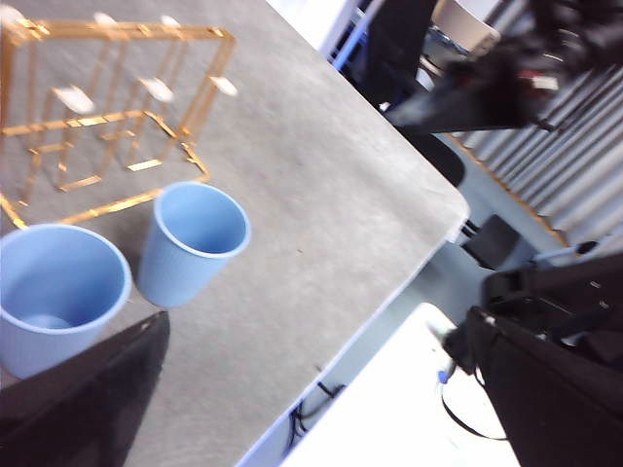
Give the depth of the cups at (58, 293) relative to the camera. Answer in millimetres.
350mm.
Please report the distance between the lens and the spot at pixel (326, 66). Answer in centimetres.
98.9cm, roughly.
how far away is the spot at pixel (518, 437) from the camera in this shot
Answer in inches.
Roughly 4.2in from the viewpoint.
